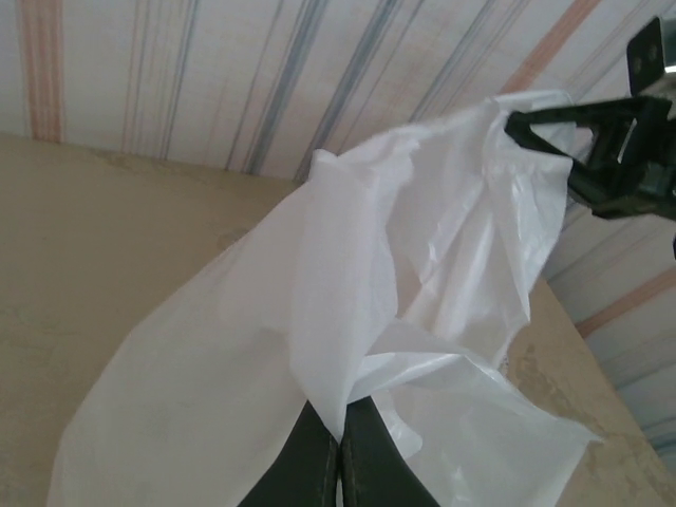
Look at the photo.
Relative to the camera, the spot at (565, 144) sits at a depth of 28 centimeters.
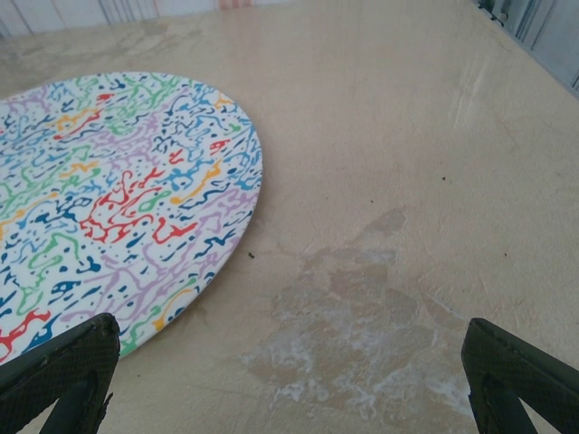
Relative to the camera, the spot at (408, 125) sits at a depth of 25 centimeters.
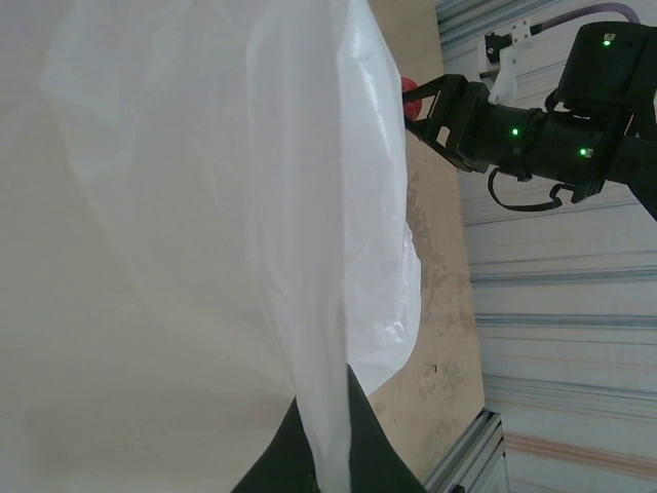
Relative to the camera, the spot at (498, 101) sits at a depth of 38 centimeters.
